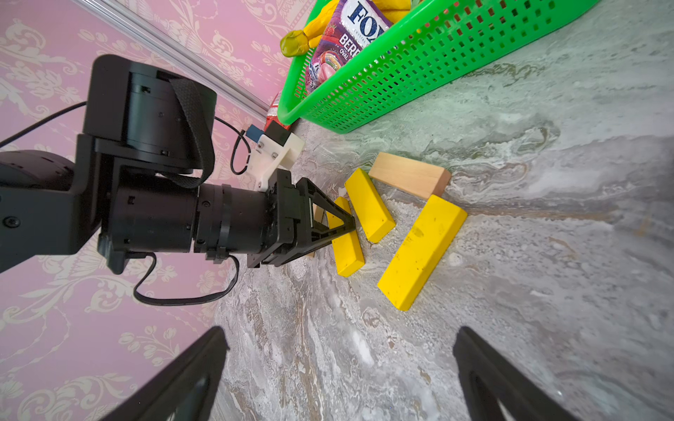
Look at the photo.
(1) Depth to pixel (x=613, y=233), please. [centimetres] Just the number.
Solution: 13
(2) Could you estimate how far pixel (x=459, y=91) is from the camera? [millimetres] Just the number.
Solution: 237
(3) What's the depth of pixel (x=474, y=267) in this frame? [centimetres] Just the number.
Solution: 17
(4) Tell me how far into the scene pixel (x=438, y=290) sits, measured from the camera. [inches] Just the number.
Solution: 7
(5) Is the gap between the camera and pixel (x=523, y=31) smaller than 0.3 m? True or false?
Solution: True
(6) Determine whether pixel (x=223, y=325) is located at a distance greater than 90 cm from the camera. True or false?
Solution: False
